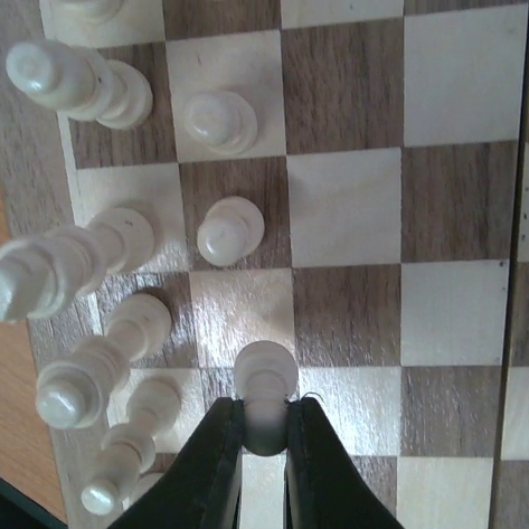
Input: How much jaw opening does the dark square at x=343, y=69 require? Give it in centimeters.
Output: approx. 2.9 centimeters
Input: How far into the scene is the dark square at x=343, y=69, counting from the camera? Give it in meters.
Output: approx. 0.109 meters
